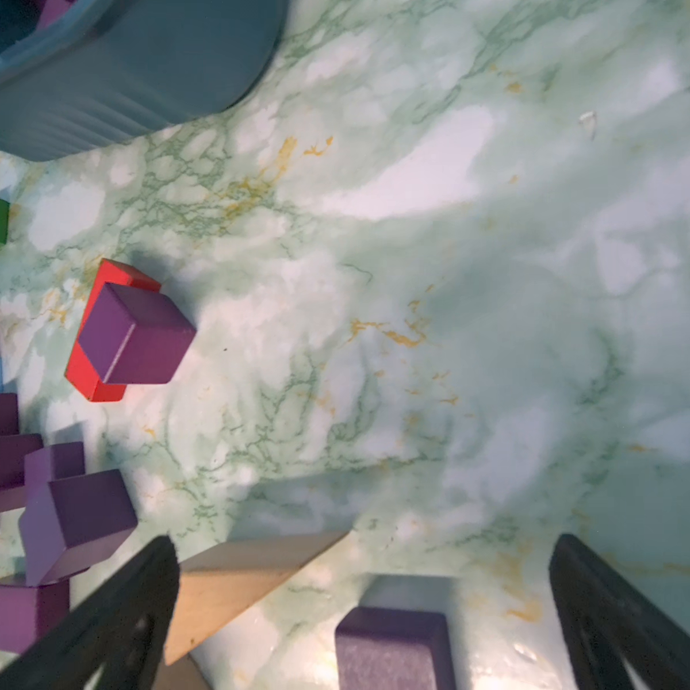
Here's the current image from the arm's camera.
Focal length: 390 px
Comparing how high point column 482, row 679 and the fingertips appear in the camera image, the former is lower.
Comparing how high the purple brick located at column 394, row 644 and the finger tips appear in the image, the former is lower.
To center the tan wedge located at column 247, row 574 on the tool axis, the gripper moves 1.2 inches to the left and 0.8 inches down.
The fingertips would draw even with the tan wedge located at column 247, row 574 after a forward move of 0.3 inches.
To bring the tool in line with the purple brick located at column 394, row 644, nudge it right.
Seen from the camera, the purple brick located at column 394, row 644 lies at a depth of 4.1 inches.
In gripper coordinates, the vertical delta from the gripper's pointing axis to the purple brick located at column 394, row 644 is 1.2 inches down.
